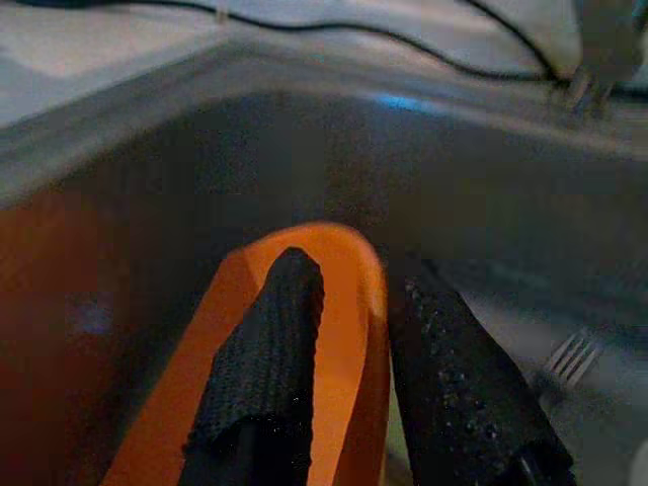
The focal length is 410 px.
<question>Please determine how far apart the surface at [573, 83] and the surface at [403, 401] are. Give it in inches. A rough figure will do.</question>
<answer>11</answer>
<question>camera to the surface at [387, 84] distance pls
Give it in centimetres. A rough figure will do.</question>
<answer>28</answer>
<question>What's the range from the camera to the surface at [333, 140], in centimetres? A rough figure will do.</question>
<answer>28</answer>
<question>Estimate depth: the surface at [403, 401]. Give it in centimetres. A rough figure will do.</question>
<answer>7</answer>
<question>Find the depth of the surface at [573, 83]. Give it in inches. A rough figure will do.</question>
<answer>10</answer>
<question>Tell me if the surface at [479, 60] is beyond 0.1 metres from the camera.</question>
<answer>yes</answer>
